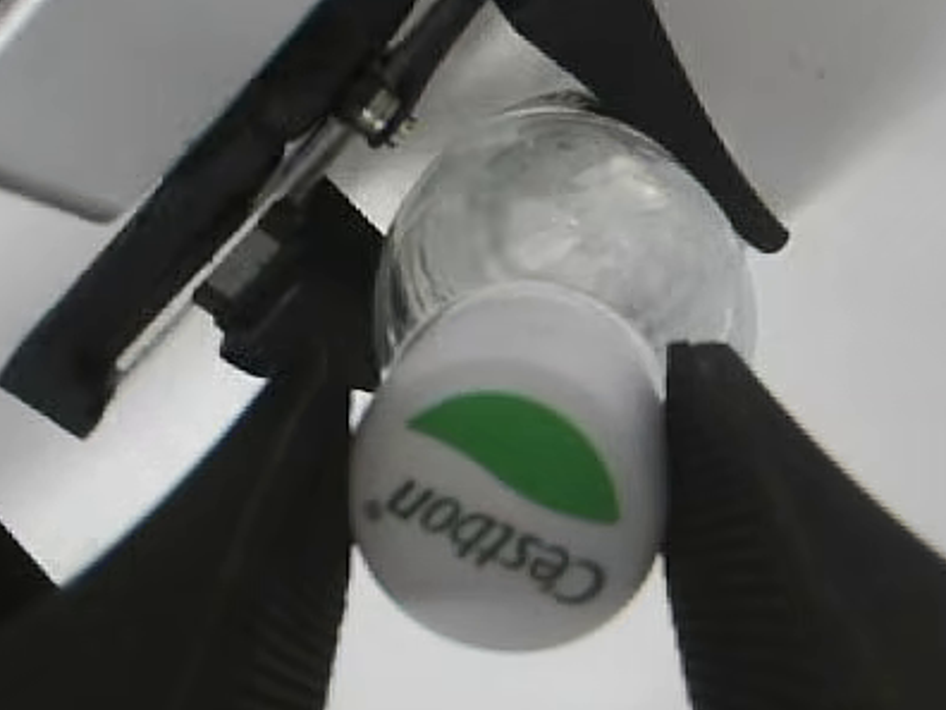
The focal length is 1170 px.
Query: With scissors working up from the picture's bottom, which of the bottle at [557, 249] or the cap at [510, 448] do they reach first?
Result: The cap
Query: In a depth visualization where nearer surfaces are drawn brighter, which would appear darker, the cap at [510, 448] or the bottle at [557, 249]?
Result: The bottle
Query: With one ping from a sonar on the camera, would it pick up the echo off the cap at [510, 448] after the one off the bottle at [557, 249]?
Result: No
Query: Printing this photo line by line beginning at the top, would the bottle at [557, 249] start printing later than the cap at [510, 448]?
Result: No
